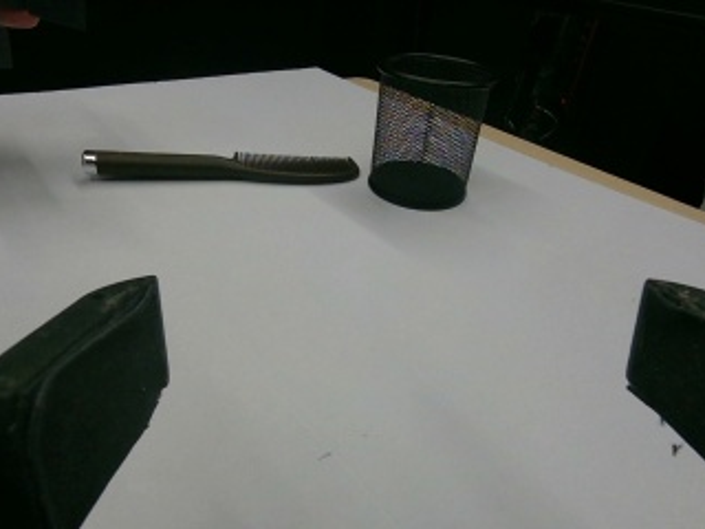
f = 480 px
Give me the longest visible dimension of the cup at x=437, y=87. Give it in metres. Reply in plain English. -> The object referred to as the cup at x=437, y=87 is roughly 0.122 m long.
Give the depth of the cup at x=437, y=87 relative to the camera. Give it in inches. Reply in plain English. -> Relative to the camera, the cup at x=437, y=87 sits at a depth of 12.7 in.
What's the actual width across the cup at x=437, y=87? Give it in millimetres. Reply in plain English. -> Width-wise, the cup at x=437, y=87 comes in at 76 mm.
